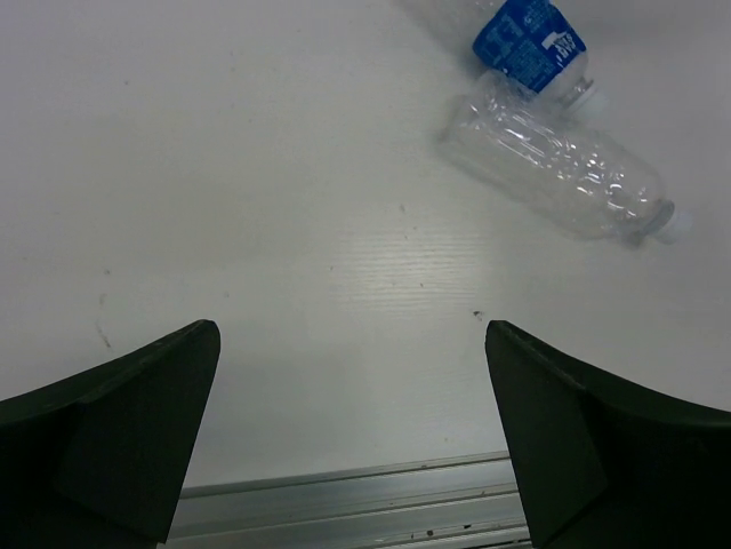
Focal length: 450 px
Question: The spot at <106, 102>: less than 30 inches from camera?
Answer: yes

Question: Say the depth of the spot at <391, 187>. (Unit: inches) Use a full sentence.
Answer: Seen from the camera, the spot at <391, 187> lies at a depth of 14.8 inches.

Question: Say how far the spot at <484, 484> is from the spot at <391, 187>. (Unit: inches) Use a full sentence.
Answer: The estimated distance from the spot at <391, 187> to the spot at <484, 484> is 10.2 inches.

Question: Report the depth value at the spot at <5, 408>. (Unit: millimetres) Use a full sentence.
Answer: Looking through the camera, the spot at <5, 408> is about 78 millimetres away.

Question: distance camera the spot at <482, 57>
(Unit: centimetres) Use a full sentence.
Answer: The distance from the camera to the spot at <482, 57> is 37.0 centimetres.

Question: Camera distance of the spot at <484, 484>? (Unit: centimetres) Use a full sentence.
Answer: Measured from the camera, the spot at <484, 484> is 37.0 centimetres away.

